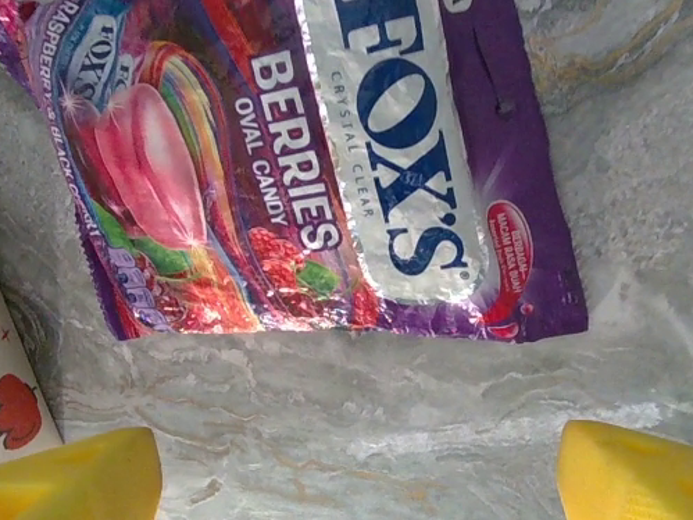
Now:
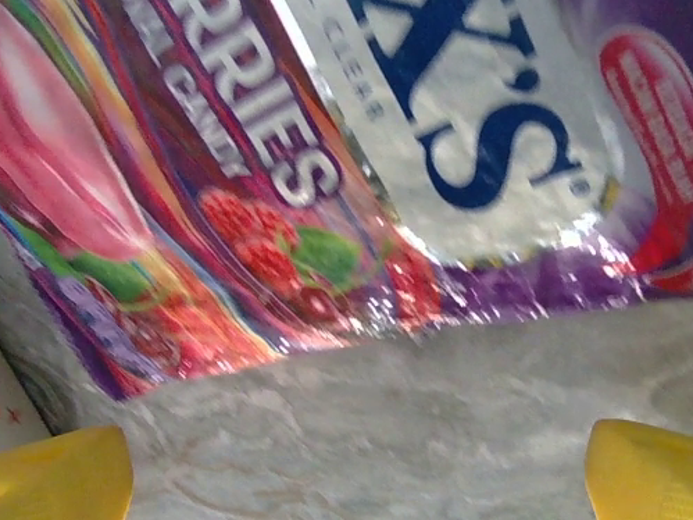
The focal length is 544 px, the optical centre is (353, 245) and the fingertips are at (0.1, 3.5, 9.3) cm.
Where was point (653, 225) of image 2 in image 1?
[496, 301]
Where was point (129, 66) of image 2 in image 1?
[231, 149]
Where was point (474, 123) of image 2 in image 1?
[418, 232]
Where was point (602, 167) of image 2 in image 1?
[477, 268]
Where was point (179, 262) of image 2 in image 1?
[218, 260]
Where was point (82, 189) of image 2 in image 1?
[167, 203]
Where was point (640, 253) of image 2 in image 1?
[488, 314]
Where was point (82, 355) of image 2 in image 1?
[103, 301]
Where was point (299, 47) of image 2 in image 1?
[336, 170]
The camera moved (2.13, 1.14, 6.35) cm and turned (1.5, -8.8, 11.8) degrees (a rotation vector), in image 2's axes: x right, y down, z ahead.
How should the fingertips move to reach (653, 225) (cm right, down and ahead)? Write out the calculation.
Same point in image 1: (496, 301)
Lens distortion: small
Corrected for the turn = (496, 301) rotated by (-1.5, 8.8, -11.8) degrees = (600, 278)
Disparity in x = 600 - 653 = -53 px
Pixels from centre = 600 - 353 = 247 px
Depth = (focal length × move right - pixels from centre × move ahead) / disparity = (544 × 2.13 - 247 × 6.35) / (-53) = (1158.72 - 1568.45) / (-53) = -409.73 / (-53) = 7.7 cm
Right of the camera = (x - centre x) × depth / focal length = (653 - 353) × 7.7 / 544 = 4.2 cm
Down from the camera = (y - centre y) × depth / focal length = (225 - 245) × 7.7 / 544 = -0.3 cm
Offset = (right, down, depth) - fingertips = (4.2, -0.3, 7.7) - (0.1, 3.5, 9.3) = (4.1, -3.8, -1.6) cm
Between the fingers? no
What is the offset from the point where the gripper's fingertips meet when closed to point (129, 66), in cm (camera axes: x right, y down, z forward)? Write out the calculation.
Same point in image 1: (231, 149)
Lens distortion: small
Corrected for the turn = (231, 149) rotated by (-1.5, 8.8, -11.8) degrees = (301, 183)
Disparity in x = 301 - 129 = 172 px
Pixels from centre = 301 - 353 = -52 px
Depth = (focal length × move right - pixels from centre × move ahead) / disparity = (544 × 2.13 - (-52) × 6.35) / 172 = (1158.72 - (-330.2)) / 172 = 1488.92 / 172 = 8.7 cm
Right of the camera = (x - centre x) × depth / focal length = (129 - 353) × 8.7 / 544 = -3.6 cm
Down from the camera = (y - centre y) × depth / focal length = (66 - 245) × 8.7 / 544 = -2.9 cm
Offset = (right, down, depth) - fingertips = (-3.6, -2.9, 8.7) - (0.1, 3.5, 9.3) = (-3.7, -6.4, -0.6) cm
Between the fingers? no
